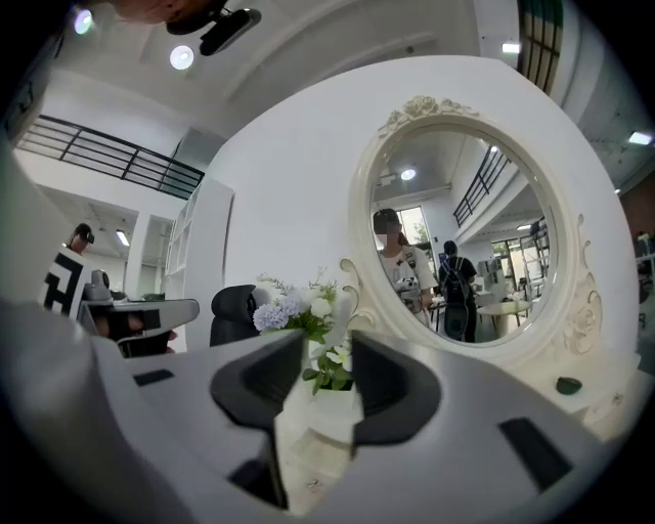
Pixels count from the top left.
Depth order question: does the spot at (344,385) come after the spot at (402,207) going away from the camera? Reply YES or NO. NO.
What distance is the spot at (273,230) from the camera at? 63.4 centimetres.
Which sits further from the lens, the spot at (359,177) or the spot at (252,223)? The spot at (252,223).
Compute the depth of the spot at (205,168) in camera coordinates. 292.5 centimetres.
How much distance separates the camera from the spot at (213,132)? 252.6 centimetres.
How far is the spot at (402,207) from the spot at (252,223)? 71.7 centimetres.
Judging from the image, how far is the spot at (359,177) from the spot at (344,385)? 44.8 centimetres.
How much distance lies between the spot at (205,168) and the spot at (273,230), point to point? 417.0 centimetres.
